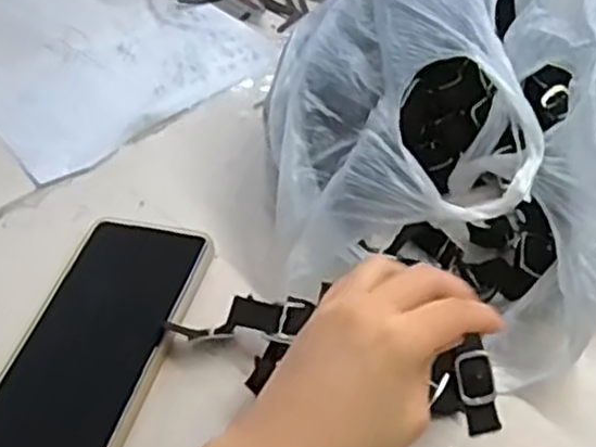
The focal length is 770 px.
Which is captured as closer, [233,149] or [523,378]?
[523,378]

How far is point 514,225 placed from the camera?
1.373 ft

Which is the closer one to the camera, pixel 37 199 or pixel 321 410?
pixel 321 410

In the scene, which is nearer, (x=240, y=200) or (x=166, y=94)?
(x=240, y=200)

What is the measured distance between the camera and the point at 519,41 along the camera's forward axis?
1.284ft

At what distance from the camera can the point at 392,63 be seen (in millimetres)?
408

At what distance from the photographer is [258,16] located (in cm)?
59.2

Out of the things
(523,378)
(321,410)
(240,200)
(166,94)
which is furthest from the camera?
(166,94)

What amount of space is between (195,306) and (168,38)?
0.807 ft

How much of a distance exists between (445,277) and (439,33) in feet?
0.460

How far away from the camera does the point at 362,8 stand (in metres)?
0.442

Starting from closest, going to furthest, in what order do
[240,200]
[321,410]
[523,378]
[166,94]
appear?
[321,410], [523,378], [240,200], [166,94]

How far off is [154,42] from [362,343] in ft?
1.236

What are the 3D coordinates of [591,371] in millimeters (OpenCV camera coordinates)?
(147, 75, 371)

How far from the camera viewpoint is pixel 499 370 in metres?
0.375

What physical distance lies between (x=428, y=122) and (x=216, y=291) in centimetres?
15.9

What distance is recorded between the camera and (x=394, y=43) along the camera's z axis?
408mm

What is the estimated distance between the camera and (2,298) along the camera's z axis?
1.539 ft

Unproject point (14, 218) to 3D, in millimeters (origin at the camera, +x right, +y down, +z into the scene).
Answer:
(-170, -3, 496)

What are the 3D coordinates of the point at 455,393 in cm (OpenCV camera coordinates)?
(7.7, 8.4, 37.2)

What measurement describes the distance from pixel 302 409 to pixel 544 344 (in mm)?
154

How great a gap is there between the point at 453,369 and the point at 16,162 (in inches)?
12.66

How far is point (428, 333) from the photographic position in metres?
0.298
